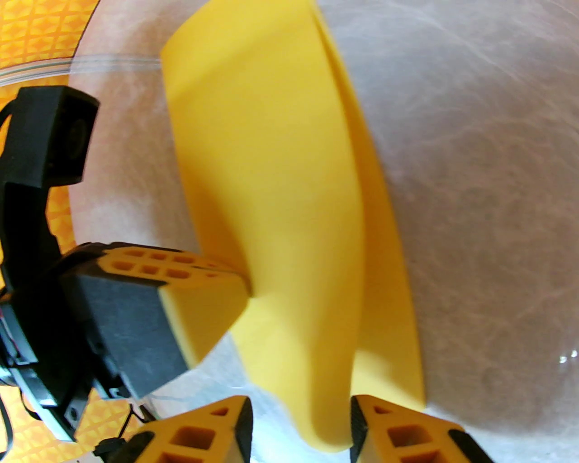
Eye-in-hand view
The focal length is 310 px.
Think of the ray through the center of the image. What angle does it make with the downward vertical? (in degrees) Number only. 43
